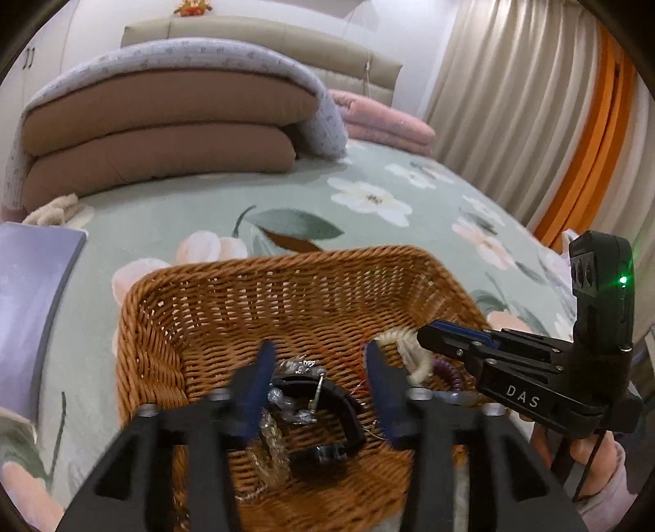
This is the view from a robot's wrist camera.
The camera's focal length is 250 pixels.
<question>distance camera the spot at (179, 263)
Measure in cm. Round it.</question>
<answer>Roughly 25 cm.</answer>
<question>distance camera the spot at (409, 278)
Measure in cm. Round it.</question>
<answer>Roughly 26 cm.</answer>
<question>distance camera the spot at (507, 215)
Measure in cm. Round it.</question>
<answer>Roughly 95 cm.</answer>
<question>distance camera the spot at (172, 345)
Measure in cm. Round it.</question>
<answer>Roughly 17 cm.</answer>
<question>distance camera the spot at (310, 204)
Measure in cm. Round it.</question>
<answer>Roughly 43 cm.</answer>
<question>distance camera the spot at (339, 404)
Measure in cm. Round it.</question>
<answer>Roughly 15 cm.</answer>
